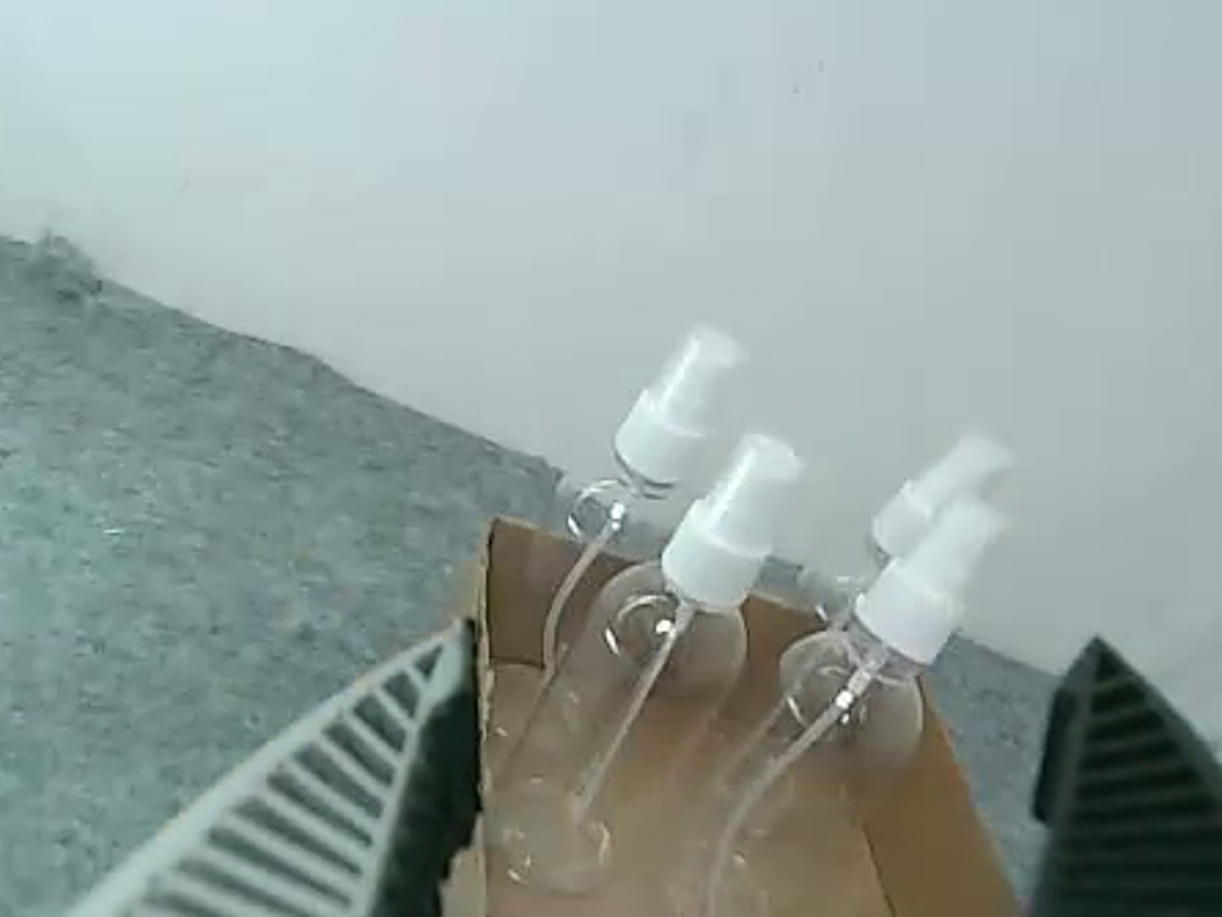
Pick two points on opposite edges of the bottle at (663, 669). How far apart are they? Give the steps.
Actual size ≈ 4.2 cm
Opposite edges: (582, 624), (719, 700)
Apparent size = sqrt((719 - 582)^2 + (700 - 624)^2) = 157 px
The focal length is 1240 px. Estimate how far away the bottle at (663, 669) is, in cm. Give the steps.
Distance from the camera = focal length * actual size / apparent size = 1240 * 4.2 / 157 = 33.2 cm
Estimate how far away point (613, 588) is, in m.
0.318
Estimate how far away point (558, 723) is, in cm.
34.0
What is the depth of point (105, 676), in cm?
34.7
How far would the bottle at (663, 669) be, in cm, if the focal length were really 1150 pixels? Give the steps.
Distance from the camera = focal length * actual size / apparent size = 1150 * 4.2 / 157 = 30.8 cm
